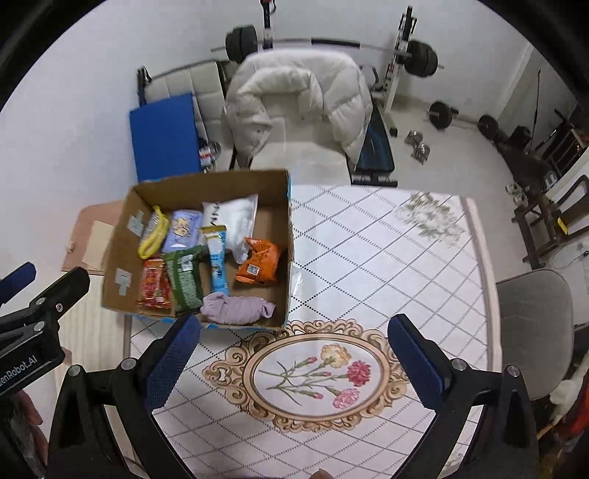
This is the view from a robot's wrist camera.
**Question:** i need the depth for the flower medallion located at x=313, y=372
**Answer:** Roughly 13.1 inches.

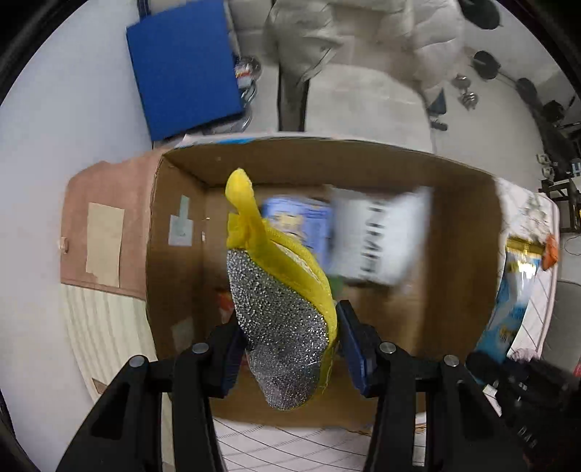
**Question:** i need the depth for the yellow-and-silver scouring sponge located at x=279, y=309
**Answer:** Roughly 3.4 inches.

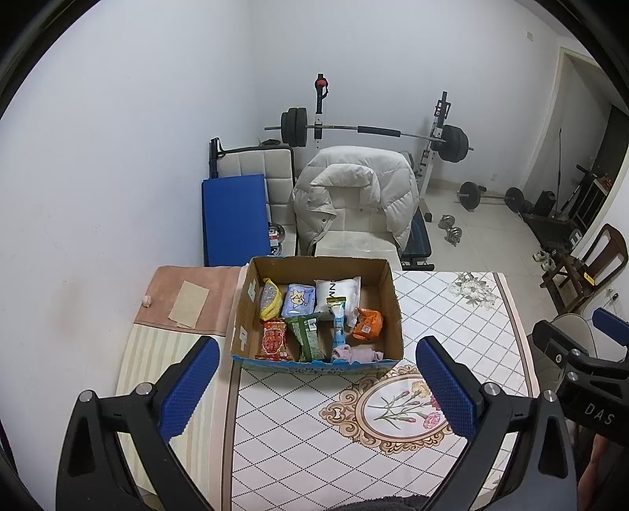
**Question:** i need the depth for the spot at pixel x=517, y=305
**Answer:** Roughly 52.1 inches.

